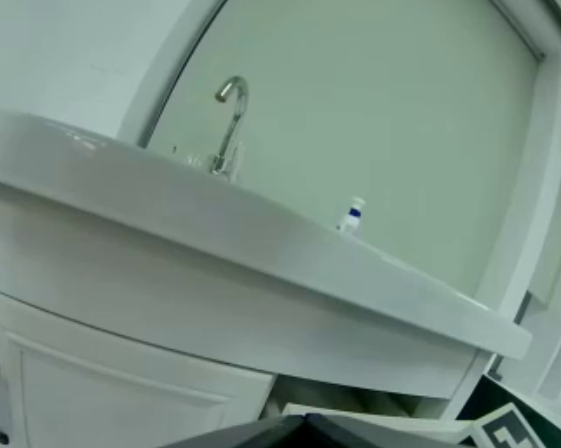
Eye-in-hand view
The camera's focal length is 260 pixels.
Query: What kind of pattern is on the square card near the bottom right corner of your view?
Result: A blocky black-and-white pattern
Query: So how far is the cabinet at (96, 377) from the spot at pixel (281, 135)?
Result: around 80.5 cm
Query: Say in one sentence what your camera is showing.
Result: A tilted, low view of a glossy white counter with a curved metal faucet and a small white bottle on it, above white cabinetry.
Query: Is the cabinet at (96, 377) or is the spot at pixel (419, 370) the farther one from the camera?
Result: the spot at pixel (419, 370)
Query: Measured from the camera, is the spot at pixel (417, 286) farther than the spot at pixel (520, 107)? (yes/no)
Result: no
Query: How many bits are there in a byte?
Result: Eight bits
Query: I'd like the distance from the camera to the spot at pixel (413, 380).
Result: around 25.7 cm
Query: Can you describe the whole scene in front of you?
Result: You are looking up at a white counter from below, with the view tilted to one side. A shiny curved faucet and a small white bottle with a blue band stand on the counter in front of a pale greenish panel. Below are white cabinet fronts and an opening, with a black-and-white patterned card and the dark tips of your gripper at the bottom edge.
